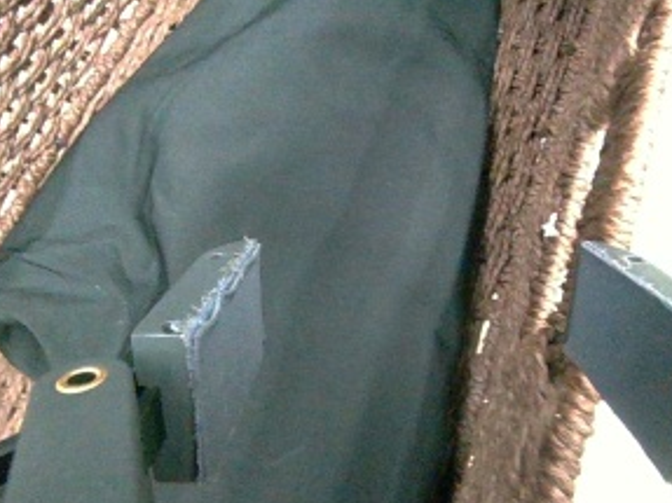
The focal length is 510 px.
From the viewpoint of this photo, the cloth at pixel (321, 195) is 20.4 cm away.
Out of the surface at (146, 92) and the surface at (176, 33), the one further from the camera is the surface at (176, 33).
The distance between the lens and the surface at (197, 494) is 18.7 cm.
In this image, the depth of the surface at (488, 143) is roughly 23.8 cm.
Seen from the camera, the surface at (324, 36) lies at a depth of 21.0 cm.
